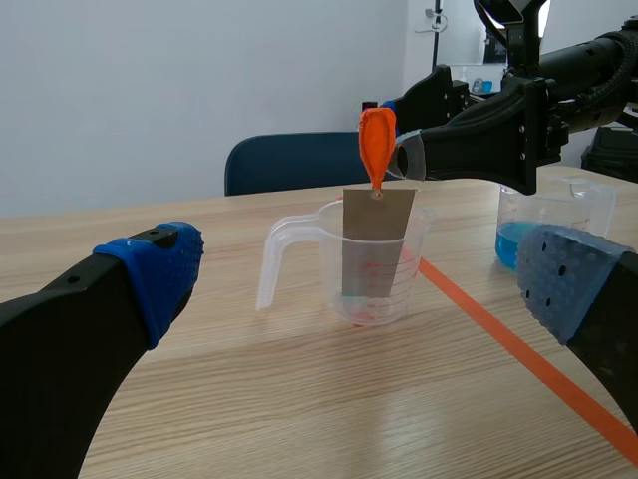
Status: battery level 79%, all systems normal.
Operator: Please tell me whether pixel 341,183 or pixel 46,438 is farther from the camera.
Robot: pixel 341,183
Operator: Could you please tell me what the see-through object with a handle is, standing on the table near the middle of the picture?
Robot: A clear plastic measuring jug
Operator: Can you estimate how far the plate at pixel 377,235 is from pixel 471,227?
Robot: roughly 11.5 inches
Operator: Please tell me the depth of the plate at pixel 377,235 as seen from the camera.
Robot: roughly 11.5 inches
Operator: Tell me how far into the scene pixel 159,181 sits, measured from the camera.
Robot: roughly 53.4 inches
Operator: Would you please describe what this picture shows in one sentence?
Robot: A robot arm with an orange-tipped gripper holds a flat grey plate at a clear measuring jug on a wooden table, while another gripper's fingers frame the view and a container of blue liquid stands to the right.
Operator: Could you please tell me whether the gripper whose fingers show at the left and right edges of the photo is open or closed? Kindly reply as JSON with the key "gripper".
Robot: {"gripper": "open"}
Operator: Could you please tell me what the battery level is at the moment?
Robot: The battery level is 79%.
